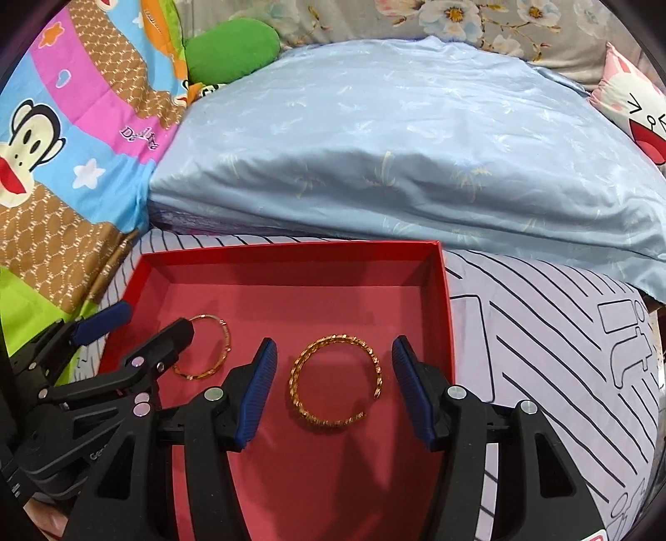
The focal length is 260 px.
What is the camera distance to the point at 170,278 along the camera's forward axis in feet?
0.70

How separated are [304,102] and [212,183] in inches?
7.46

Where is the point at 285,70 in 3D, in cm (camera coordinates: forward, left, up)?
(51.7, 13.3, 56.8)

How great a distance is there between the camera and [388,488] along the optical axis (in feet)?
0.37

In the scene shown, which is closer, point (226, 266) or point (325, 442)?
point (325, 442)

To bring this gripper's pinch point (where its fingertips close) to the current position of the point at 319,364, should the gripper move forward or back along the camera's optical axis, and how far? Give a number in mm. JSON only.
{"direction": "forward", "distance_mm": 32}

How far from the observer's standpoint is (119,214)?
274 mm

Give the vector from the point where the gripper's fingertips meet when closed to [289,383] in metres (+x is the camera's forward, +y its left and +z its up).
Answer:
(0.028, 0.031, -0.031)

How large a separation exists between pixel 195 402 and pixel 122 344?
165mm

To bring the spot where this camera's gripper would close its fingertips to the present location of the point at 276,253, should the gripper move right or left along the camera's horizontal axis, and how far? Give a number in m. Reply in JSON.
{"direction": "left", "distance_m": 0.039}

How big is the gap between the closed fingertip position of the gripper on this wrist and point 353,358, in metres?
0.04

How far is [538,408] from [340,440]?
113mm

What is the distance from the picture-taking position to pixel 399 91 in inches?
12.24

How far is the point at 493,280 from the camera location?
0.17m

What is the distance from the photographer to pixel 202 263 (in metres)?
0.19

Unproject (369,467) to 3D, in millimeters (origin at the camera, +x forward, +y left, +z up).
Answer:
(121, -21, -110)

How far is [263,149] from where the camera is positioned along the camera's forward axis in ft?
0.85

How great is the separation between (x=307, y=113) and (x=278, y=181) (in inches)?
4.76

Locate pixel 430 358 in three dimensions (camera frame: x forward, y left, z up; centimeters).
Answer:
(14.3, -5.8, -4.8)

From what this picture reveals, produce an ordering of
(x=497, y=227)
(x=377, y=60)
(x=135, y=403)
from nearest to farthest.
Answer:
(x=135, y=403), (x=497, y=227), (x=377, y=60)

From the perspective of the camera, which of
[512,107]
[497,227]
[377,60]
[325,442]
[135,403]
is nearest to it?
[135,403]

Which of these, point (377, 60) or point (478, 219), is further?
point (377, 60)

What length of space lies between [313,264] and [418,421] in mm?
120

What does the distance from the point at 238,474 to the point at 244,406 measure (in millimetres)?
112

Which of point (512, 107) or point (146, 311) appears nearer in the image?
point (146, 311)

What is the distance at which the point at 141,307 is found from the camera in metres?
0.18

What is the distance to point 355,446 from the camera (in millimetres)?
130
